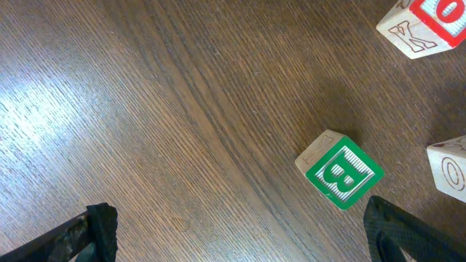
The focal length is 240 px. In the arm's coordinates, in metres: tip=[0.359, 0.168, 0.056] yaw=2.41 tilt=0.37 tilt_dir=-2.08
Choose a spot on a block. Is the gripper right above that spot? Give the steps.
Block: at (423, 25)
Where the gripper would land: (243, 162)
Offset right in the picture: about 0.111 m
Offset up in the picture: about 0.096 m
Picture right, in the arm's axes = (cos(yaw), sin(yaw)) = (cos(2.41), sin(2.41)) = (-0.744, 0.668)
Picture up, in the arm's axes = (-sin(yaw), cos(yaw)) = (-0.668, -0.744)
Move = offset right * picture right + offset up * picture up = 0.111 * (-0.744, 0.668) + 0.096 * (-0.668, -0.744) = (-0.147, 0.003) m
Goal = tip + move = (0.359, 0.168) + (-0.147, 0.003) = (0.212, 0.171) m
Length of the move = sqrt((-0.147)^2 + 0.003^2) = 0.147 m
Lined up (within 0.02 m)? 0.147 >= 0.02, so no
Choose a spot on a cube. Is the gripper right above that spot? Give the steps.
Cube: at (336, 164)
Where the gripper would land: (243, 162)
Offset right in the picture: about 0.063 m
Offset up in the picture: about 0.007 m
Picture right, in the arm's axes = (cos(yaw), sin(yaw)) = (cos(2.41), sin(2.41)) = (-0.744, 0.668)
Picture up, in the arm's axes = (-sin(yaw), cos(yaw)) = (-0.668, -0.744)
Move = offset right * picture right + offset up * picture up = 0.063 * (-0.744, 0.668) + 0.007 * (-0.668, -0.744) = (-0.052, 0.037) m
Goal = tip + move = (0.359, 0.168) + (-0.052, 0.037) = (0.307, 0.205) m
Length of the move = sqrt((-0.052)^2 + 0.037^2) = 0.064 m
Lined up (within 0.02 m)? 0.064 >= 0.02, so no
